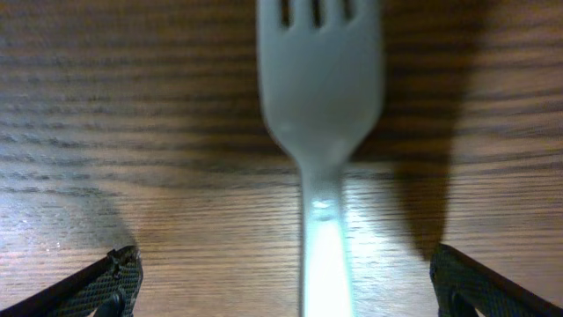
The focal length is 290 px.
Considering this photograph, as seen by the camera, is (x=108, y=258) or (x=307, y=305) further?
(x=307, y=305)

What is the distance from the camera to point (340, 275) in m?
0.09

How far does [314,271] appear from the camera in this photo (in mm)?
94

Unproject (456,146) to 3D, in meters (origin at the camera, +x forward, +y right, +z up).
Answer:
(0.078, 0.049, 0.003)

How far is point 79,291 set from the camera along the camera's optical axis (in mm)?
68

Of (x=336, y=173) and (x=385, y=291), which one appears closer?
(x=336, y=173)

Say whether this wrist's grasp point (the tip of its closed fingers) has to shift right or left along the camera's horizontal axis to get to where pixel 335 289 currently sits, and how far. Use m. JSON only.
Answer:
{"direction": "right", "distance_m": 0.019}

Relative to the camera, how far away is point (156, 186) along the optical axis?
84mm

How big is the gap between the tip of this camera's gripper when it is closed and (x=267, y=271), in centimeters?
0.8

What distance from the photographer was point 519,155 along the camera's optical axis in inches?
3.13

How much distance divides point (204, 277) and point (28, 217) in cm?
5.9

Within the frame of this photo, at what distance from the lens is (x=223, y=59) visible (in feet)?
0.22

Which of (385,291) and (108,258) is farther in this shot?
(385,291)

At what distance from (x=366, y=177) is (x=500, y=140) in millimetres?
37

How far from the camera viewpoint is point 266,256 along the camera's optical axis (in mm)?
97

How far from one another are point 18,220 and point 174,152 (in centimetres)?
5.9

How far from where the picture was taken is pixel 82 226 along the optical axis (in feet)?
0.30

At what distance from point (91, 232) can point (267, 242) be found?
58mm

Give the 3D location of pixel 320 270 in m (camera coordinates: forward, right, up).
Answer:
(0.093, 0.014, -0.037)

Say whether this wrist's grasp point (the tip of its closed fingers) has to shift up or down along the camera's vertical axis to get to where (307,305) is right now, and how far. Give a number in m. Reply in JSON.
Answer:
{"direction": "down", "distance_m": 0.019}

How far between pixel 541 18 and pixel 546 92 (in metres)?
0.02

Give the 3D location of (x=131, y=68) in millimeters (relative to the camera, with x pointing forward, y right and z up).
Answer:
(69, -36, 22)

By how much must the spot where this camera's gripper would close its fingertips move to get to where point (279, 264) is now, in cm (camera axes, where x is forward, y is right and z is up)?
(0.4, 0.0, -0.2)

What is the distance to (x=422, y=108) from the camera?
7.3cm

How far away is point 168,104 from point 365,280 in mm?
88
